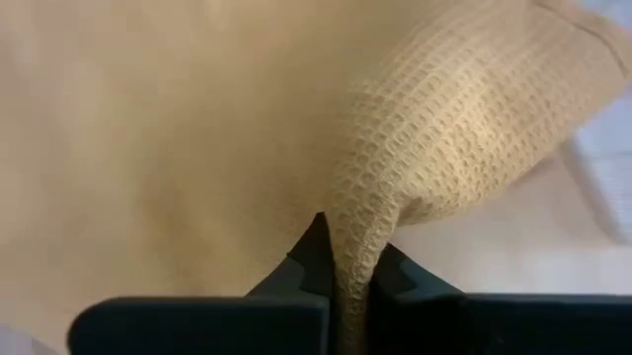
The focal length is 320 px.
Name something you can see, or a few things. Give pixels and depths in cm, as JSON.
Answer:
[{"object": "towel", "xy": [360, 248], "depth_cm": 7.9}]

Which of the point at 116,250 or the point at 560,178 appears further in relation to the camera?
the point at 560,178

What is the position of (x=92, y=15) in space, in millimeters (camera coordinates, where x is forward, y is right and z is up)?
(171, -120, 88)

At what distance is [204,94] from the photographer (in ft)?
0.588

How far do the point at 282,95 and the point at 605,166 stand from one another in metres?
0.228

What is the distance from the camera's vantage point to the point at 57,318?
147mm

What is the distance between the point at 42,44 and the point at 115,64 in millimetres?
35

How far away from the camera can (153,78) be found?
0.571ft

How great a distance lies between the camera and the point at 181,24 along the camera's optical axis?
0.182 meters

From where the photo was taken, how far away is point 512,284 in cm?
20.5

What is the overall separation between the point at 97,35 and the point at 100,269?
4.83 inches

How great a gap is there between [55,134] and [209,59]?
8.7 cm

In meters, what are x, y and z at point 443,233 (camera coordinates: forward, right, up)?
(0.199, 0.081, -0.034)

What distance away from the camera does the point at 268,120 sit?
7.26 inches

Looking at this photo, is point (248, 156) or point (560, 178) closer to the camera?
point (248, 156)

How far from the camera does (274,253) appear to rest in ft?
0.566

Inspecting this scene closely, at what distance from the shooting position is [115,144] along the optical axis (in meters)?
0.164

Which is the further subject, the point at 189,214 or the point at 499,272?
the point at 499,272
